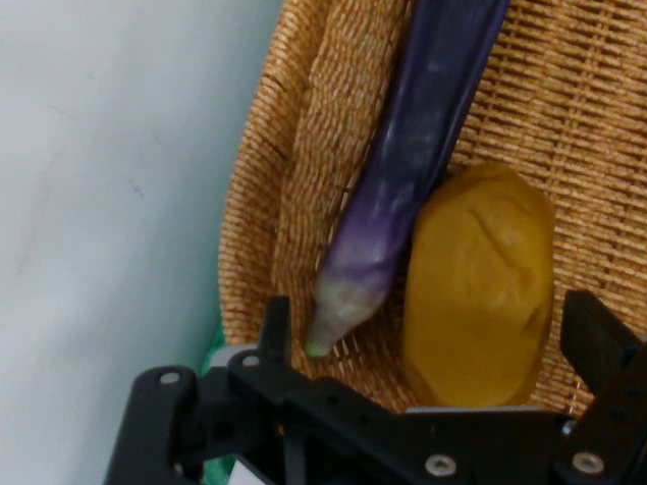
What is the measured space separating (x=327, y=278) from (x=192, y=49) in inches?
5.76

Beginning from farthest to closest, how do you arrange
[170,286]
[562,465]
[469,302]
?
[170,286] → [469,302] → [562,465]

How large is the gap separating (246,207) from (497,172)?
3.66 inches

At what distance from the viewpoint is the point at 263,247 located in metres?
0.236

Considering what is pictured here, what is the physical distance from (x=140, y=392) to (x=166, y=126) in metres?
0.205

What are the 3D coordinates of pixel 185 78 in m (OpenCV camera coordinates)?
(-0.068, -0.081, 0.306)

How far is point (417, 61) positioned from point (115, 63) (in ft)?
0.547

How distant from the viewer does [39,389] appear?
0.988ft

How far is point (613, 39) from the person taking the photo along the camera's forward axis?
0.248 metres

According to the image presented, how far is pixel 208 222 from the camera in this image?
0.292m

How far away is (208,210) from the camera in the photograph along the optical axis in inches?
11.53

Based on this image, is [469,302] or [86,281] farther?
[86,281]

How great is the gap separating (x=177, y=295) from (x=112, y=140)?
0.088 metres

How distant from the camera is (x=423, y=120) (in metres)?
0.234

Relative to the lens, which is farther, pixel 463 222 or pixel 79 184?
pixel 79 184

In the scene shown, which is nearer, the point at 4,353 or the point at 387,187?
the point at 387,187

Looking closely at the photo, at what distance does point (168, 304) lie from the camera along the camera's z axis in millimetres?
292

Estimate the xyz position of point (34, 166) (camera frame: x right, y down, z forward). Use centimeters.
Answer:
(-14.9, -3.9, 32.2)

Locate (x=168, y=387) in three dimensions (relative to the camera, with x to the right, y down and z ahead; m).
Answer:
(-0.031, 0.030, 0.126)

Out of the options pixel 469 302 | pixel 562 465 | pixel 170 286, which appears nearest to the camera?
pixel 562 465

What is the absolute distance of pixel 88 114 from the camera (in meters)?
0.318

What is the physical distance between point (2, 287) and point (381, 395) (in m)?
0.200

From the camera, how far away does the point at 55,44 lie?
33.1cm
